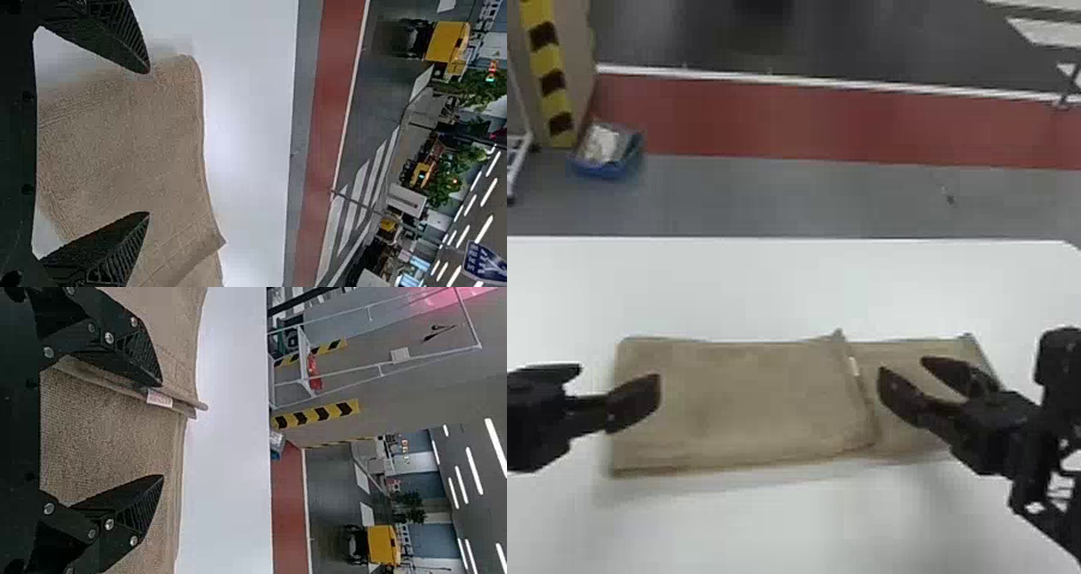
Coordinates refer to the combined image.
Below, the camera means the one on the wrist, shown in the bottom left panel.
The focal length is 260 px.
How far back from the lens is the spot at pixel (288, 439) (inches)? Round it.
roughly 108 inches

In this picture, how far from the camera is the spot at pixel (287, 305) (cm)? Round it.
roughly 216 centimeters

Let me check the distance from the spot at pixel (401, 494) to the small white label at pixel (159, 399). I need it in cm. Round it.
roughly 1510 centimeters

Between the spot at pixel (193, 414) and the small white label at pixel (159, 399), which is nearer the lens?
the small white label at pixel (159, 399)

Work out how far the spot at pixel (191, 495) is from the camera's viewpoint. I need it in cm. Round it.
roughly 31 centimeters

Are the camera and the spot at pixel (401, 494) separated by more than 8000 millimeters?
yes

